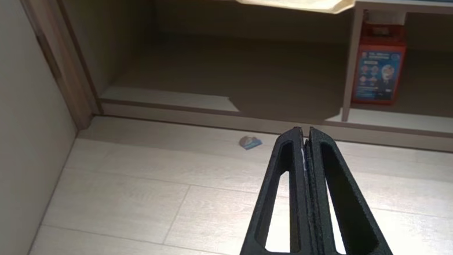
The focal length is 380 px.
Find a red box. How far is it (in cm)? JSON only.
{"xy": [382, 51], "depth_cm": 106.0}
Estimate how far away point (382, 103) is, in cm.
115.9
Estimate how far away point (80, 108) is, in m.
1.17
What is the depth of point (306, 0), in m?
0.86
